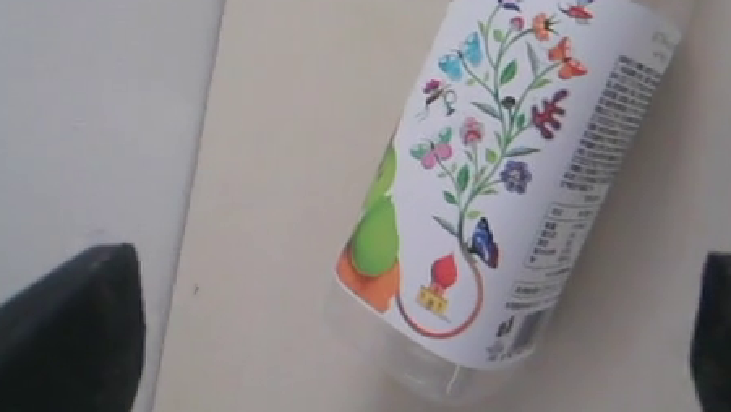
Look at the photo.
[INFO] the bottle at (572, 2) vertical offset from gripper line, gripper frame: 2 cm up.
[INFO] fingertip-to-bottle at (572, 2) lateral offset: 4 cm right.
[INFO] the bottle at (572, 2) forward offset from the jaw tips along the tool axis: 11 cm.
